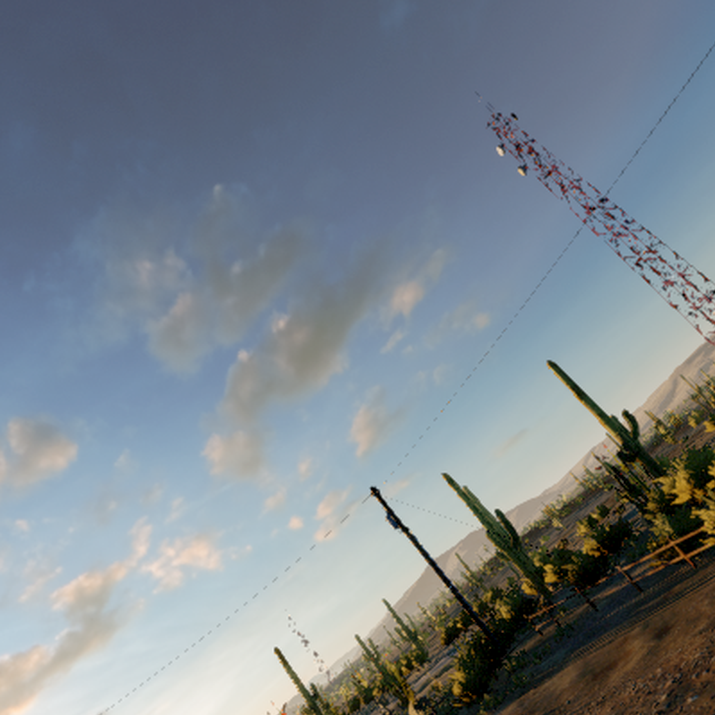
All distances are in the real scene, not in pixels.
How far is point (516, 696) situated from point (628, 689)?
7.20 meters

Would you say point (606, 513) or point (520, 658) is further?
point (606, 513)

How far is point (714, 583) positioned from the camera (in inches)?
463

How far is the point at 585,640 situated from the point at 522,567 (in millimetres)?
14812

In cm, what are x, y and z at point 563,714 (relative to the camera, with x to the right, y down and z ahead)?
(447, 772, 1117)

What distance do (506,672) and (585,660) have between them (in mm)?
5611

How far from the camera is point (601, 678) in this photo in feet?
37.7

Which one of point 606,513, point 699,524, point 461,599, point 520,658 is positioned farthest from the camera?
point 606,513

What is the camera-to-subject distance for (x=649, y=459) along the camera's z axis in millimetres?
26059

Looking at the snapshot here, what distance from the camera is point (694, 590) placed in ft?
40.7

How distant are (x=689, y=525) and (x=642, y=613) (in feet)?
10.2

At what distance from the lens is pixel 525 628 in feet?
85.5

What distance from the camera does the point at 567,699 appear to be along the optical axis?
11.9 meters

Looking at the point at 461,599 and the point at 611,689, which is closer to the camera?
the point at 611,689

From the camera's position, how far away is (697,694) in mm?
7173

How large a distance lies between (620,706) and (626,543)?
18.2 meters

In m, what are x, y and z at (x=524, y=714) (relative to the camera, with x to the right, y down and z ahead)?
(4.24, 9.03, 13.14)

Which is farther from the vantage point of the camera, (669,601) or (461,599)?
(461,599)

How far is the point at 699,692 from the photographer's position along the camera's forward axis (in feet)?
23.6

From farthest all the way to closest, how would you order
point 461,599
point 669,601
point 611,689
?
1. point 461,599
2. point 669,601
3. point 611,689

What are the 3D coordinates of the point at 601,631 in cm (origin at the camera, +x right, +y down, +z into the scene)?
(708, 797, 1512)

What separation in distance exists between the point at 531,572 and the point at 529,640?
7.67 m

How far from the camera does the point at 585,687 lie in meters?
11.7
